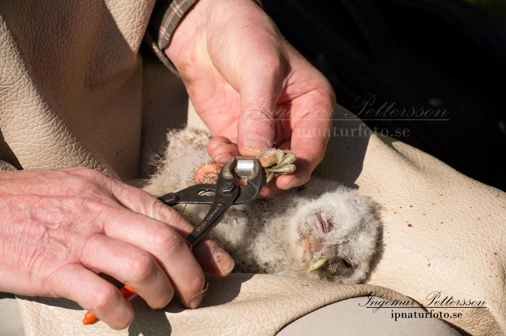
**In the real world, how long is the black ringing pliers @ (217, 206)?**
0.161 m

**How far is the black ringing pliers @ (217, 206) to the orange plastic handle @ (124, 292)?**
0.084 m

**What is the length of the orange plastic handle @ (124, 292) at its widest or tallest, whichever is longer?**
0.081 m

